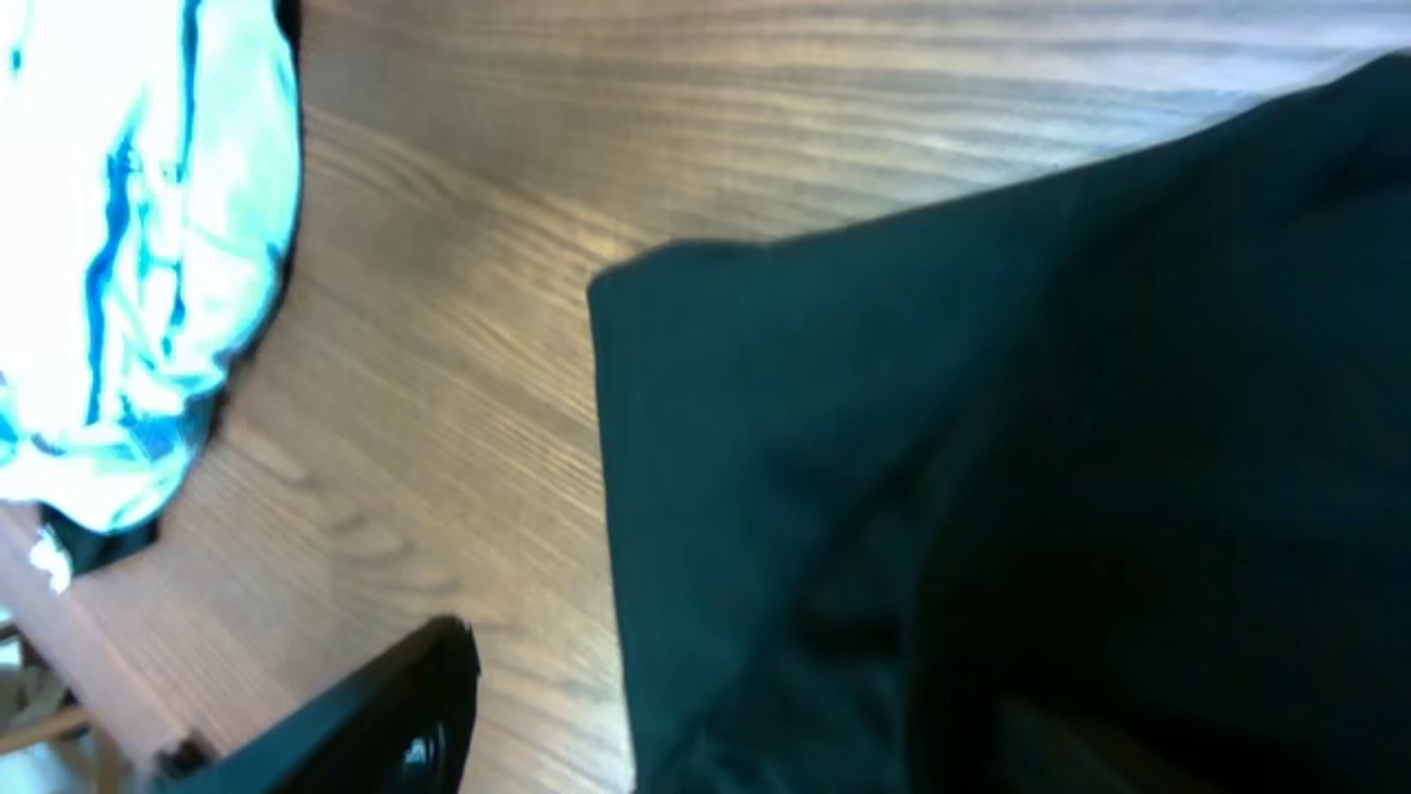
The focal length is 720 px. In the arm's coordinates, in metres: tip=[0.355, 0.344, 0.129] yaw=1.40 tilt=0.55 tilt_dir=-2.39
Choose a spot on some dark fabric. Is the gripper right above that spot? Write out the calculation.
Dark fabric: at (1006, 426)
Where the gripper would land: (890, 474)
Offset right in the picture ≈ 0.030 m
Offset up in the picture ≈ 0.016 m
Picture right, in the arm's axes = (cos(yaw), sin(yaw)) = (cos(1.40), sin(1.40)) = (0.170, 0.985)
Picture up, in the arm's axes = (-sin(yaw), cos(yaw)) = (-0.985, 0.170)
Move = offset right · picture right + offset up · picture up = 0.030 · (0.170, 0.985) + 0.016 · (-0.985, 0.170) = (-0.011, 0.032) m
New position = tip + move = (0.355, 0.344) + (-0.011, 0.032) = (0.344, 0.376) m
Length of the move = √((-0.011)² + 0.032²) = 0.034 m
Lined up (within 0.02 m)? 0.034 ≥ 0.02, so no
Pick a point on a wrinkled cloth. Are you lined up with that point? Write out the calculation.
Wrinkled cloth: at (148, 95)
Where the gripper would land: (890, 474)
Offset right in the picture ≈ -0.329 m
Offset up in the picture ≈ 0.141 m
Picture right, in the arm's axes = (cos(yaw), sin(yaw)) = (cos(1.40), sin(1.40)) = (0.170, 0.985)
Picture up, in the arm's axes = (-sin(yaw), cos(yaw)) = (-0.985, 0.170)
Move = offset right · picture right + offset up · picture up = -0.329 · (0.170, 0.985) + 0.141 · (-0.985, 0.170) = (-0.195, -0.300) m
New position = tip + move = (0.355, 0.344) + (-0.195, -0.300) = (0.160, 0.044) m
Length of the move = √((-0.195)² + (-0.300)²) = 0.358 m
Lined up (within 0.02 m)? 0.358 ≥ 0.02, so no
